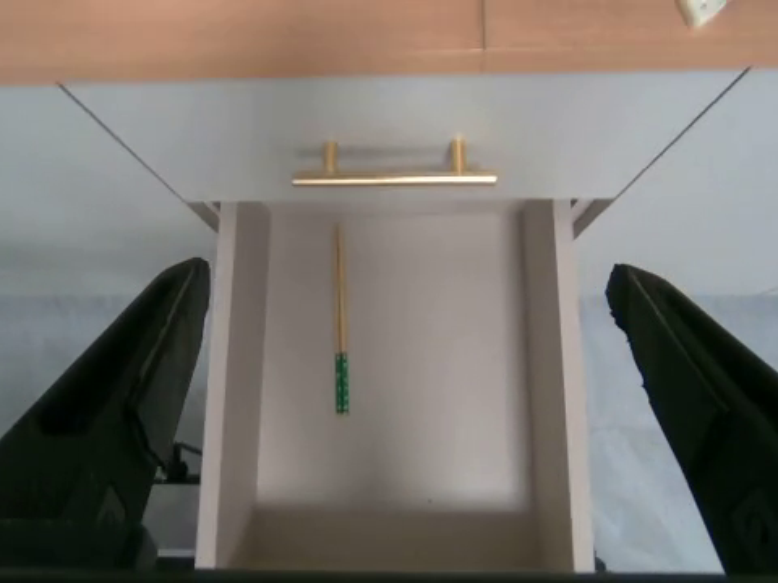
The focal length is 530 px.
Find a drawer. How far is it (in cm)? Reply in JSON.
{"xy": [431, 483], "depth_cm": 60.7}
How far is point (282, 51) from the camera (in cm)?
26.5
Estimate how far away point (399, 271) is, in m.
0.66
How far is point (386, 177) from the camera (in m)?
0.38
